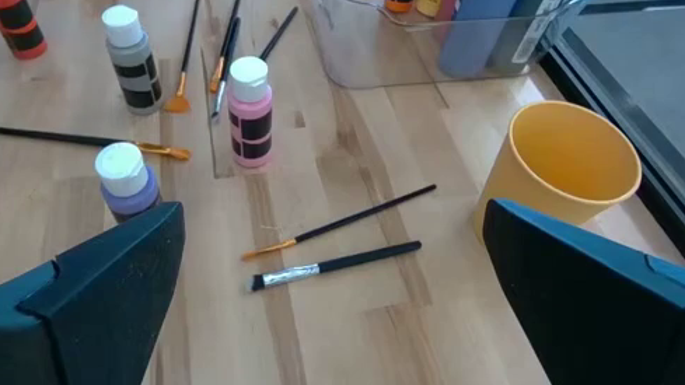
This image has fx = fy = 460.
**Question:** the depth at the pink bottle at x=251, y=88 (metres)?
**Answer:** 0.317m

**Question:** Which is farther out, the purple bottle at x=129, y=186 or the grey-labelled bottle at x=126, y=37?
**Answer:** the grey-labelled bottle

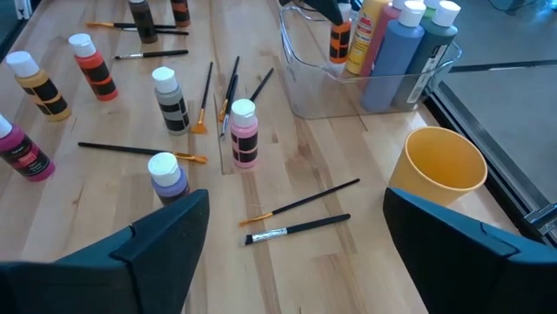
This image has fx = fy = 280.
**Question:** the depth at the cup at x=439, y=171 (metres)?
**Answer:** 0.332m

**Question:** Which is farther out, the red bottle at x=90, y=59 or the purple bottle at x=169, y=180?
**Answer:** the red bottle

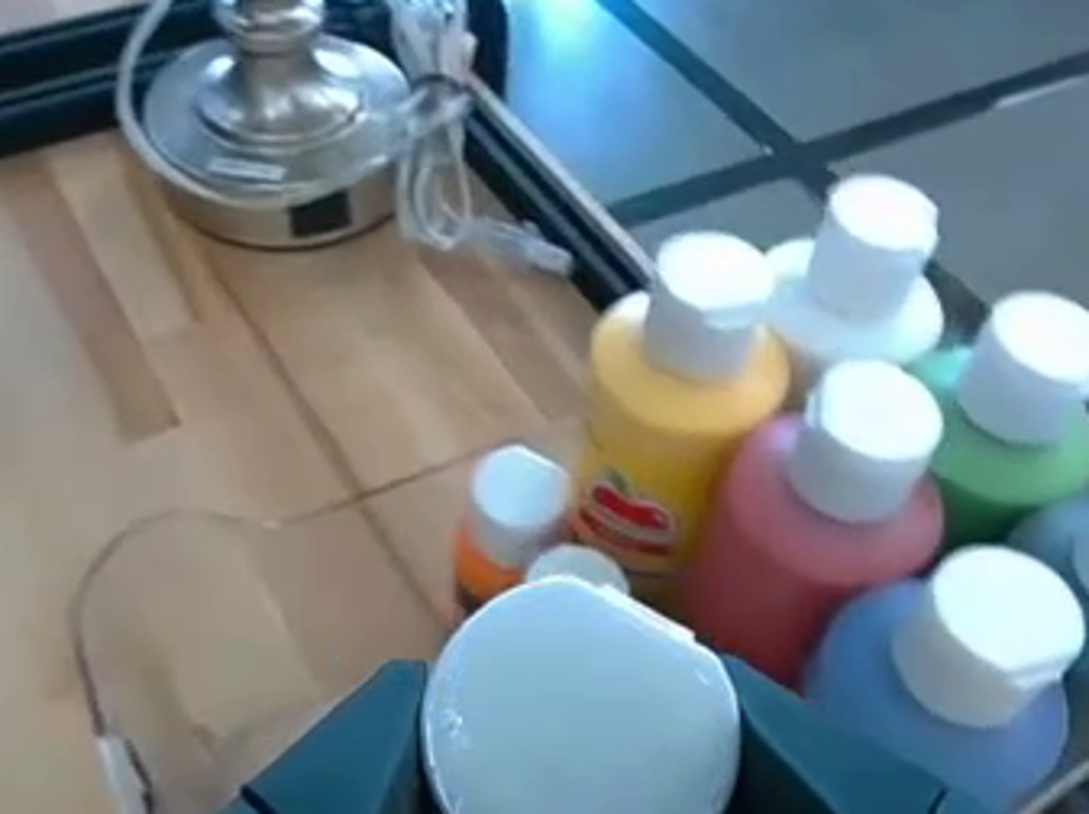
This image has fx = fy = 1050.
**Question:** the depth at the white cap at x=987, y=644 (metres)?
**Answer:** 0.181m

